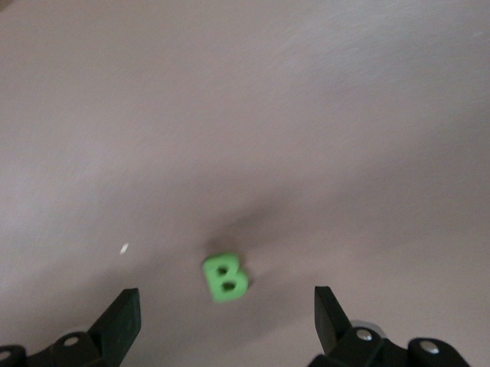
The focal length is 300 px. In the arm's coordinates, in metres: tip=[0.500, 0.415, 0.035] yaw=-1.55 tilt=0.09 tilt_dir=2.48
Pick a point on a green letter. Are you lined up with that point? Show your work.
Green letter: at (227, 280)
Where the gripper would land: (232, 266)
Offset right in the picture: about -0.003 m
Offset up in the picture: about -0.010 m
Picture right, in the arm's axes = (cos(yaw), sin(yaw)) = (cos(-1.55), sin(-1.55)) = (0.021, -1.000)
Picture up, in the arm's axes = (-sin(yaw), cos(yaw)) = (1.000, 0.021)
Move = offset right * picture right + offset up * picture up = -0.003 * (0.021, -1.000) + (-0.010) * (1.000, 0.021) = (-0.010, 0.003) m
New position = tip + move = (0.500, 0.415) + (-0.010, 0.003) = (0.490, 0.418) m
Length of the move = sqrt((-0.010)^2 + 0.003^2) = 0.010 m
Lined up (within 0.02 m)? 0.010 < 0.02, so yes
